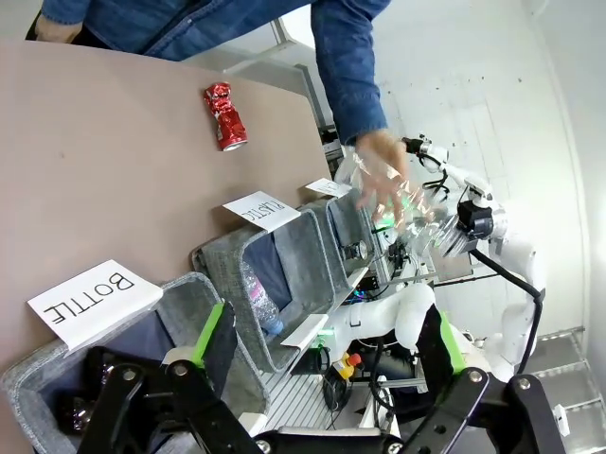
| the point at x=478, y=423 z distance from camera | 95 mm |
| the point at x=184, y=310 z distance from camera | 452 mm |
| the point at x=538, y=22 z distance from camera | 2360 mm |
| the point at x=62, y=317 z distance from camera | 273 mm |
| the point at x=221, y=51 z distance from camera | 2121 mm |
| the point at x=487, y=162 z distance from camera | 3037 mm |
